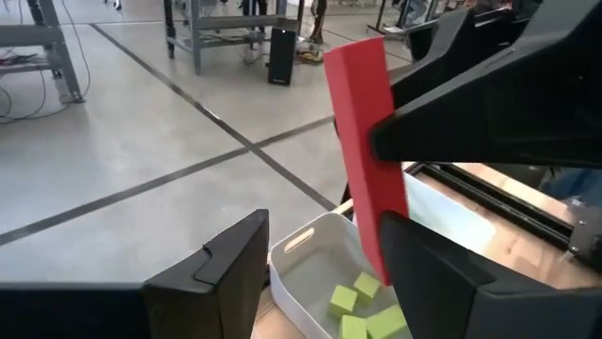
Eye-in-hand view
**how do i move the hand so it points straight at the red bar, left/right and up/down
(Unit: inches)**
0.2in to the right, 2.2in up

